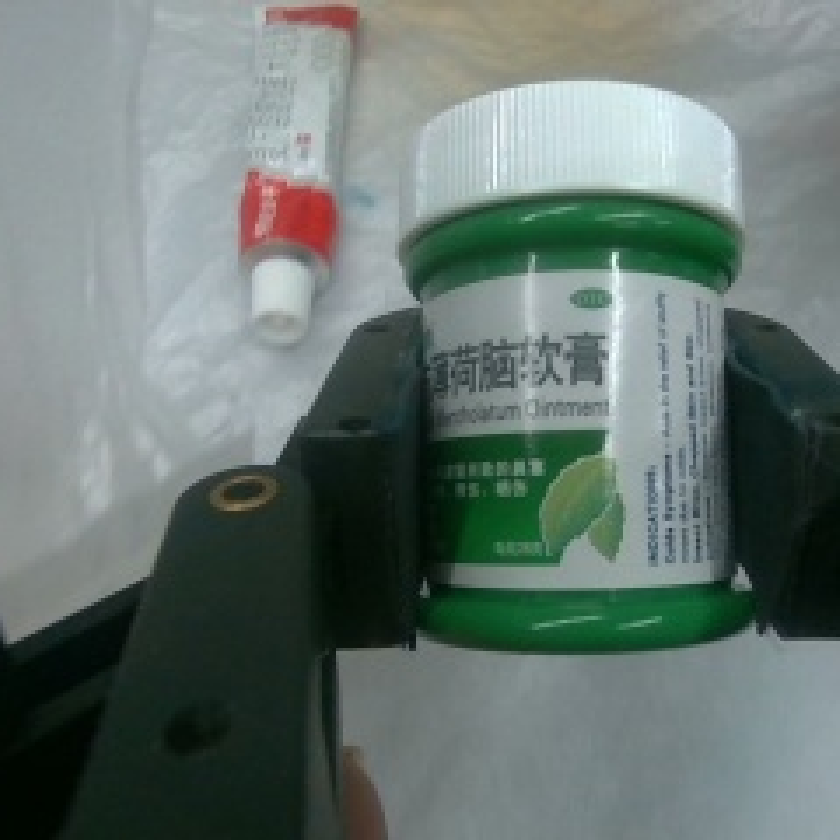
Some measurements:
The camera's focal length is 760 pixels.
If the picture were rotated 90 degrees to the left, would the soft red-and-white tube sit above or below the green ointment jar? below
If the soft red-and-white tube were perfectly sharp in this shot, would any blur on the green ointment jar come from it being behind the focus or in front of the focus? in front of the focus
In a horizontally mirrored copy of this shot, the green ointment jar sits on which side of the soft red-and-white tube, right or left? left
